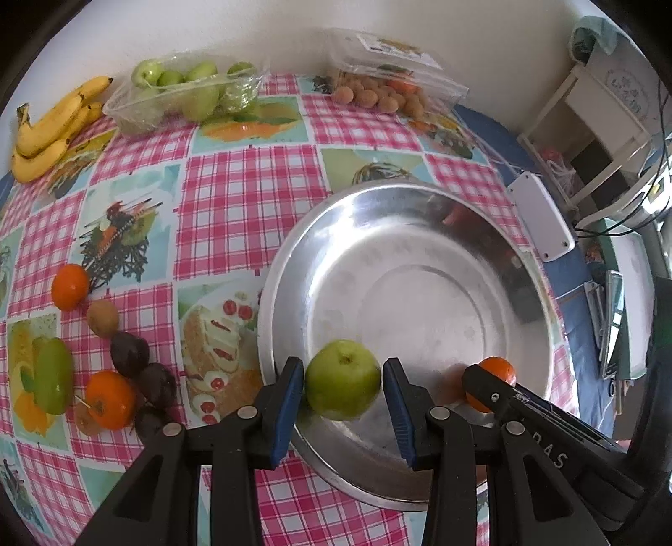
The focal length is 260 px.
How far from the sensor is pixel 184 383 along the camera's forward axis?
0.133 metres

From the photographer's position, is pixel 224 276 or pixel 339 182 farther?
pixel 339 182

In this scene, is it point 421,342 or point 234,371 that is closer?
point 234,371

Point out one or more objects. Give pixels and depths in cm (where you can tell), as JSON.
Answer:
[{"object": "wide steel bowl", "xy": [420, 210], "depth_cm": 19.5}, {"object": "tangerine", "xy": [498, 372]}, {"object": "kiwi", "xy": [102, 317]}, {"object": "green apple", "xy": [342, 380], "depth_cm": 10.4}]

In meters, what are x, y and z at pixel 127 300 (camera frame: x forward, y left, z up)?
(0.137, 0.151, -0.004)

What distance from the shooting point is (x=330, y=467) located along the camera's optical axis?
10.8 cm

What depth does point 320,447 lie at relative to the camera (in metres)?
0.116

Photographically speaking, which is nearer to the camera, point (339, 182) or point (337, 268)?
point (337, 268)

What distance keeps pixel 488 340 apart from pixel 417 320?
0.236ft

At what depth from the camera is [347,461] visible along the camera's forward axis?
123mm

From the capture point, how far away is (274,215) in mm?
184

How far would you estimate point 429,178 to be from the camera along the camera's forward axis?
0.237m

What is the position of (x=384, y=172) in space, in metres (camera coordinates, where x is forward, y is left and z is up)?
(0.224, -0.042, 0.118)

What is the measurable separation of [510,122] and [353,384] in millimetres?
642

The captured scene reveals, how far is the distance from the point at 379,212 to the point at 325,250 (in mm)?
54

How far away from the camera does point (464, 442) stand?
0.201 feet

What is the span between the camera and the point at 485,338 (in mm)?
190

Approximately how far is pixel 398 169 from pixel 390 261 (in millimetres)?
107
